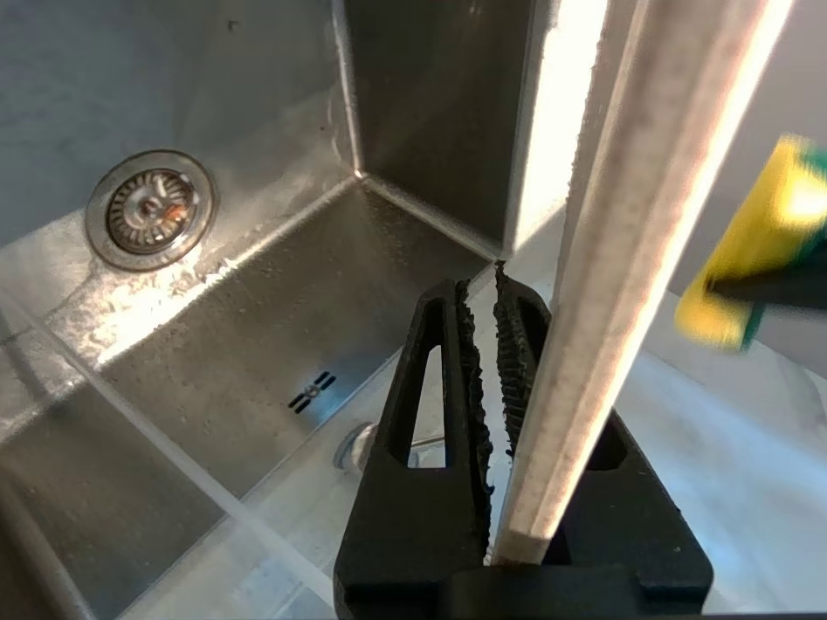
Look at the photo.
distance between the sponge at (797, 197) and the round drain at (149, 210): 47.6 cm
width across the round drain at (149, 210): 11.4 cm
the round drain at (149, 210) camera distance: 48.9 cm
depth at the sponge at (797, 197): 20.9 cm
